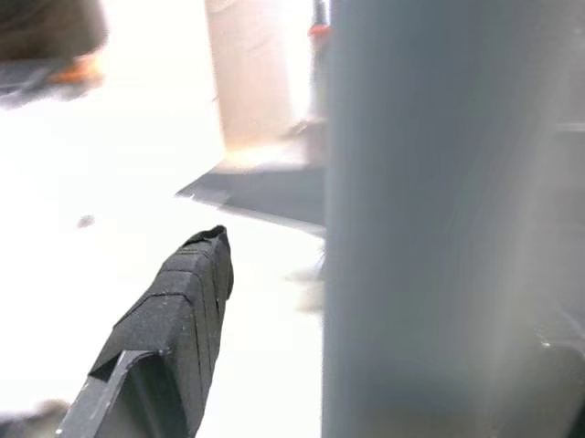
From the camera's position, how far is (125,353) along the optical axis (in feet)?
0.194

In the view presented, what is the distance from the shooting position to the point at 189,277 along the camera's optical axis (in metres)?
0.076

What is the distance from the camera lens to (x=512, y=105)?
4.3 centimetres

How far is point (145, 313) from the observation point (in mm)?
67

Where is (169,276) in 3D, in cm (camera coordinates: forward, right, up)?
(7.7, -2.5, -1.3)

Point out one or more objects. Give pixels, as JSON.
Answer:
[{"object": "leg", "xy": [440, 219]}]

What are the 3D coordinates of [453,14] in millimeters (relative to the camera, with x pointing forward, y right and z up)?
(42, 19, 23)

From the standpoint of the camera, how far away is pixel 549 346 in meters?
0.062

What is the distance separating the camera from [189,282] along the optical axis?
0.074 meters

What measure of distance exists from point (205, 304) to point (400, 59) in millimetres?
58

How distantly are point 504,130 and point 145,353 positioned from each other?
0.060 metres

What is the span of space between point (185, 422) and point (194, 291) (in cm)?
2.3

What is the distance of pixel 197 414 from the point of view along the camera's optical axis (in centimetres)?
7.1

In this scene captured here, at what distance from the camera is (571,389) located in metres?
0.062
